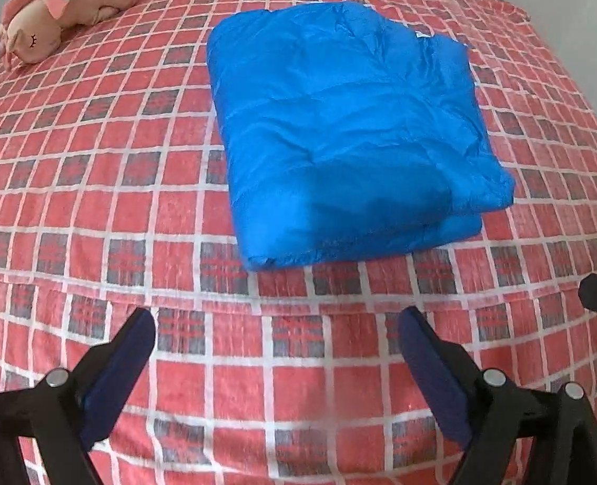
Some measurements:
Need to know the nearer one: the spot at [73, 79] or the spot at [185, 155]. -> spot at [185, 155]
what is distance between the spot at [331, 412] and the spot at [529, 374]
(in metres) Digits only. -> 0.207
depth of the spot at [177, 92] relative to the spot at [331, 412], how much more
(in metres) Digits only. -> 0.118
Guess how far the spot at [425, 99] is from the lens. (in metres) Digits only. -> 0.235
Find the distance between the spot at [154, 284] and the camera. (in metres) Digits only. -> 0.258
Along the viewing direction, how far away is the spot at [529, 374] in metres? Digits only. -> 0.243
